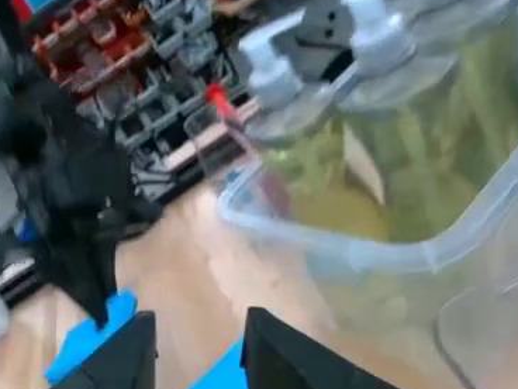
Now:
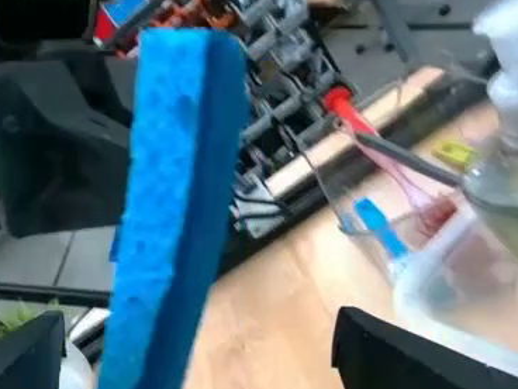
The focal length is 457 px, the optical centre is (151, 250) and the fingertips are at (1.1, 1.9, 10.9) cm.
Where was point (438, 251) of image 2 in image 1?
[247, 174]
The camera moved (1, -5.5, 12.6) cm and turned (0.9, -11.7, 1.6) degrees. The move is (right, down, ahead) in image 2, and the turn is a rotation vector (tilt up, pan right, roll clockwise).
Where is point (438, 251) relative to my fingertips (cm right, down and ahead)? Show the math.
Same point in image 1: (247, 174)
Lens distortion: small
Without the rotation = (247, 174) rotated by (-0.9, 11.7, -1.6) degrees = (348, 172)
Shift in x = 348 - 438 = -90 px
Pixels from centre = 348 - 151 = 197 px
Depth = (focal length * move right - pixels from centre * move ahead) / shift = (457 * 1 - 197 * 12.6) / (-90) = (457 - 2482.2) / (-90) = -2025.2 / (-90) = 22.5 cm
Right of the camera = (x - centre x) * depth / focal length = (438 - 151) * 22.5 / 457 = 14.1 cm
Down from the camera = (y - centre y) * depth / focal length = (251 - 250) * 22.5 / 457 = 0.0 cm
Offset = (right, down, depth) - fingertips = (14.1, 0.0, 22.5) - (1.1, 1.9, 10.9) = (13.0, -1.9, 11.6) cm
Would closing now pinch that exact spot? no
